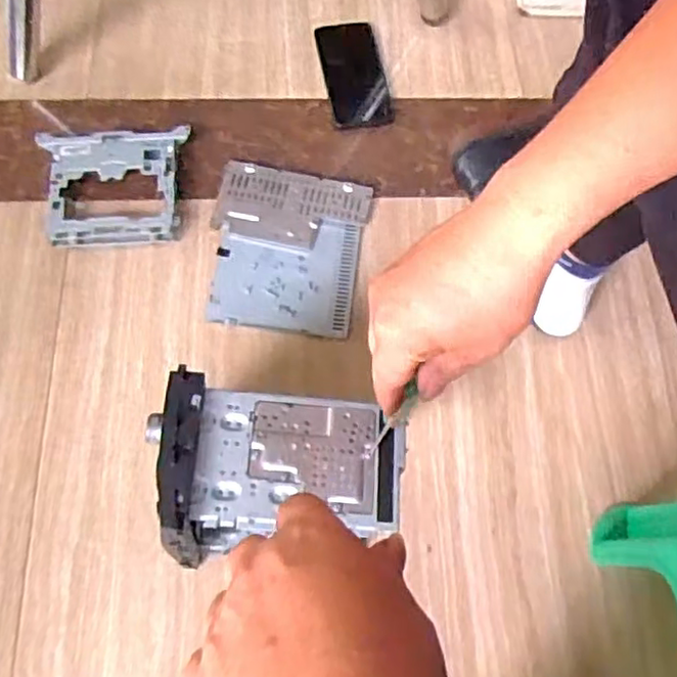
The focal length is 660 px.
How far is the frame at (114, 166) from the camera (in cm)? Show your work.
Endpoints: (34, 138), (189, 137)
Real span ~ 17.8 cm
Span in the image = sqrt((189 - 34)**2 + (138 - 137)**2) = 155 px
Depth = focal length * real span / span in the image = 660 * 17.8 / 155 = 75.8 cm
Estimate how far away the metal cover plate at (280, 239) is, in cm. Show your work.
Endpoints: (300, 173), (271, 328)
Real span ~ 18.0 cm
Span in the image = sqrt((300 - 271)**2 + (328 - 173)**2) = 158 px
Depth = focal length * real span / span in the image = 660 * 18.0 / 158 = 75.2 cm
